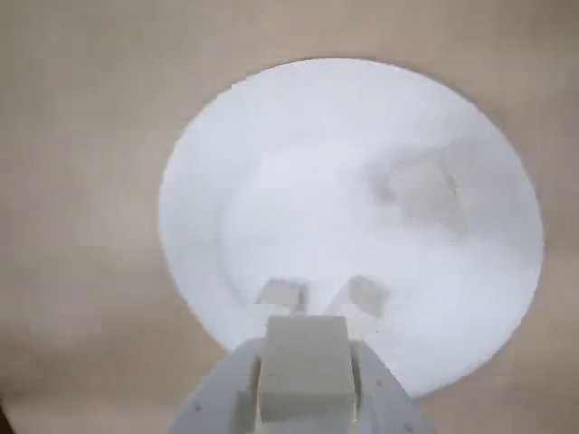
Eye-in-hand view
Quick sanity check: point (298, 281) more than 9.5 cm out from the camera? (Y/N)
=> Y
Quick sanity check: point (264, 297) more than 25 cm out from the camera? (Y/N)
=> N
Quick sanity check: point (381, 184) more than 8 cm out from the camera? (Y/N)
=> Y
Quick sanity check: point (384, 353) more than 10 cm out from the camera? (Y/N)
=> Y
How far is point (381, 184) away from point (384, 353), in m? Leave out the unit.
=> 0.105
